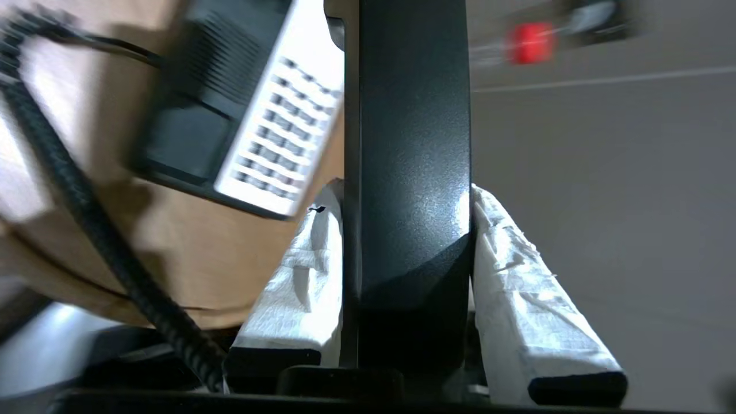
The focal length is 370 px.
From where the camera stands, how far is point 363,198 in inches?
3.51

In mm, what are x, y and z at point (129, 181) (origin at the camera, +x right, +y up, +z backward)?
(-179, 23, -277)

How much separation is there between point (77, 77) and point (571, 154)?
88.9 centimetres

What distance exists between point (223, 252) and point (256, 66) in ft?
0.548

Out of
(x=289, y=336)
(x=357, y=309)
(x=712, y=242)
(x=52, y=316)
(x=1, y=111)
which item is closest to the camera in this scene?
(x=289, y=336)

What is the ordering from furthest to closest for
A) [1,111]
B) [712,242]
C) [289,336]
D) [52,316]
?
[712,242] > [52,316] > [1,111] > [289,336]

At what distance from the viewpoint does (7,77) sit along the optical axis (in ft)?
0.731

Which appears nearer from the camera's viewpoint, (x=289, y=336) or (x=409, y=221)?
(x=289, y=336)

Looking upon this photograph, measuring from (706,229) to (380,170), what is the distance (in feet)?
2.797

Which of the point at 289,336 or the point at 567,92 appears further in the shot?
the point at 567,92

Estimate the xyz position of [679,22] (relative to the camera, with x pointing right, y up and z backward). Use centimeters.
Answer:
(60.6, 37.3, -72.6)

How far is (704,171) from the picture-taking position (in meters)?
0.693

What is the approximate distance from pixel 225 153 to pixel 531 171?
30.92 inches

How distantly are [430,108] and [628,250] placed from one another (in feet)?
2.750

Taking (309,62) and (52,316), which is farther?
(52,316)

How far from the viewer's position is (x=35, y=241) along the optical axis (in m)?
0.247

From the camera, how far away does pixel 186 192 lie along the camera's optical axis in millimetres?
302

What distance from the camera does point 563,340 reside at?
6.3cm

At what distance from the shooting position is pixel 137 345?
59.7 cm

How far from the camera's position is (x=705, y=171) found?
692 mm

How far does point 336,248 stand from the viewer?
0.282ft

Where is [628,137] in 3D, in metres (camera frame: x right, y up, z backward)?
(0.544, 0.158, -0.779)

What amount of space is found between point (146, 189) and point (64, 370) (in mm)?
421
